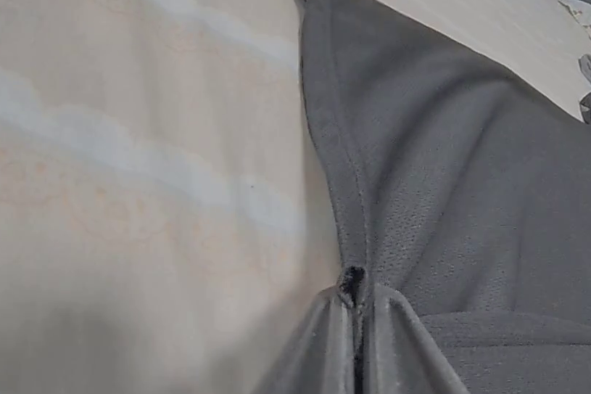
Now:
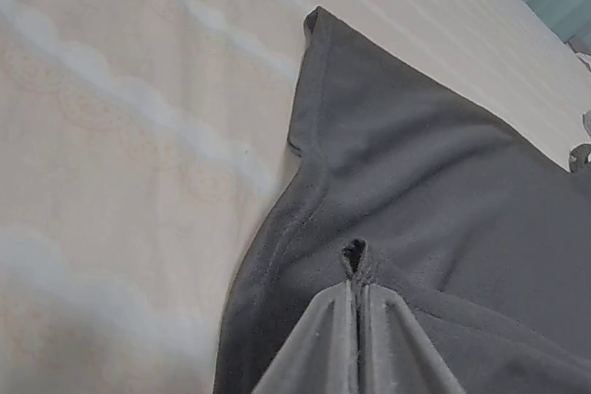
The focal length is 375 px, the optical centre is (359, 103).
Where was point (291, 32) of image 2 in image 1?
[280, 3]
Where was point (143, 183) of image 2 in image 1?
[117, 270]
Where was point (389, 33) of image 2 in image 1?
out of view
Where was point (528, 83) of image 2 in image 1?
[526, 33]
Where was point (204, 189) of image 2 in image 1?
[208, 254]
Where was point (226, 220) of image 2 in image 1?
[250, 294]
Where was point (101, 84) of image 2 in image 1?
[29, 124]
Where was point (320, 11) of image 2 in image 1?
out of view
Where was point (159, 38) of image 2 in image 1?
[105, 38]
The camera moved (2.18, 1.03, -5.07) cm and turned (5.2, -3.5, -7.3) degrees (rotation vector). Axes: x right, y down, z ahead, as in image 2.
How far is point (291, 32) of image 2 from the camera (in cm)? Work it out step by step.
Same point in image 1: (280, 3)
Lens distortion: small
With the camera's turn undone = (280, 3) rotated by (-5.2, 3.5, 7.3) degrees = (316, 32)
Shift in x = 316 − 291 = 25 px
Pixels from centre = 316 − 359 = -43 px
Depth = (focal length × move right − pixels from centre × move ahead) ÷ shift = (375 × 2.18 − (-43) × (-5.07)) ÷ 25 = (817.5 − 218.01) ÷ 25 = 599.49 ÷ 25 = 24.0 cm
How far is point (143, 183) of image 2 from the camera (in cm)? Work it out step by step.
Same point in image 1: (117, 270)
Lens distortion: too large to triangulate
Depth by eye ≈ 12.9 cm
